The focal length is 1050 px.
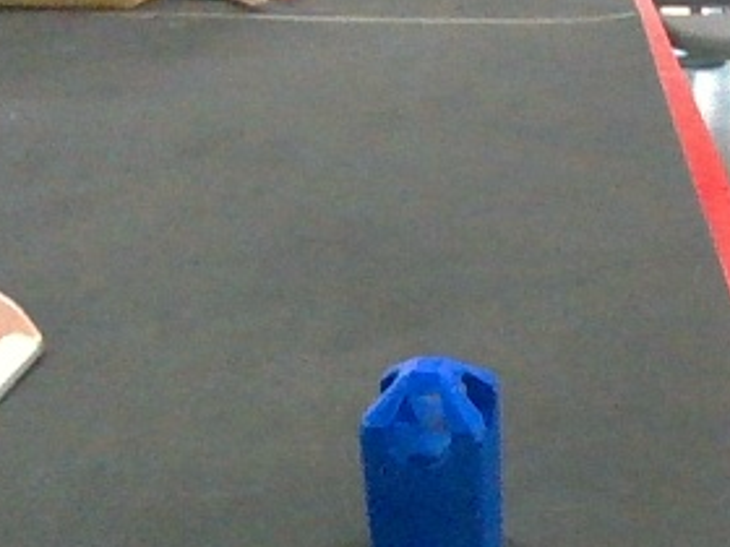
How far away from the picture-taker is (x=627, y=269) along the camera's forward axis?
2.279ft

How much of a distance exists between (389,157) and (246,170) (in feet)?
0.404

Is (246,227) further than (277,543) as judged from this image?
Yes

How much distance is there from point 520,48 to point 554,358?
2.572 feet

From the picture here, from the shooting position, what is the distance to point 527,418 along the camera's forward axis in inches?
20.77

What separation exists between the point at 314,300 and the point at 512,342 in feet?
0.458

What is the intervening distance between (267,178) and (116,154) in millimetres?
158

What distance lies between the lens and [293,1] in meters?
1.636

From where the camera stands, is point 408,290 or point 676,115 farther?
point 676,115

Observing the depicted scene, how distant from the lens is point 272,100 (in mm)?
1125

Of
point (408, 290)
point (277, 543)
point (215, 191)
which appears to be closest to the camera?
point (277, 543)

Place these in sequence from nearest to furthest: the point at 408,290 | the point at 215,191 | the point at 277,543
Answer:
1. the point at 277,543
2. the point at 408,290
3. the point at 215,191

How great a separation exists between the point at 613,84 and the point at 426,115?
8.74 inches

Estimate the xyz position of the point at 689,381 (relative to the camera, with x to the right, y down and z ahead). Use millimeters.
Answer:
(176, 59, 549)

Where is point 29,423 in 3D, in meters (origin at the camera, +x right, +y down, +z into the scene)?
(-0.169, 0.079, 0.565)

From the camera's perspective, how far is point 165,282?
724mm

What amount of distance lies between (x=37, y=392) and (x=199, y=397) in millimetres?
88

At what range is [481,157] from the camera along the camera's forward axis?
0.931 meters

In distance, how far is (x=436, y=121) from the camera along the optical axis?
1034 millimetres

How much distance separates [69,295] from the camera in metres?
0.714

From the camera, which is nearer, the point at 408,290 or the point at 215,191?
the point at 408,290

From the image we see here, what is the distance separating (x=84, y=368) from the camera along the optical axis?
2.023 feet

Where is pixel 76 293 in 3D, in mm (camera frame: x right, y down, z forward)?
(-183, 15, 718)
